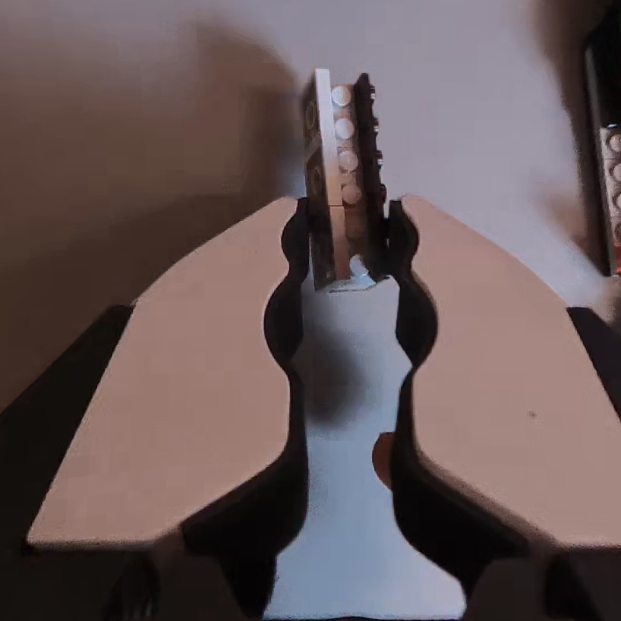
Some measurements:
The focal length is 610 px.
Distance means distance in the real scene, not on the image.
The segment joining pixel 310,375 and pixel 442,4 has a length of 11 centimetres.
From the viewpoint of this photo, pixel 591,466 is 7 centimetres away.
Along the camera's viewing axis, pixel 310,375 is 16 centimetres out.
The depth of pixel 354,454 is 16 centimetres.
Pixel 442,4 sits 16 centimetres from the camera.
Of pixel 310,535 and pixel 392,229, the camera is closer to pixel 392,229.
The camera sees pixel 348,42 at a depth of 16 centimetres.
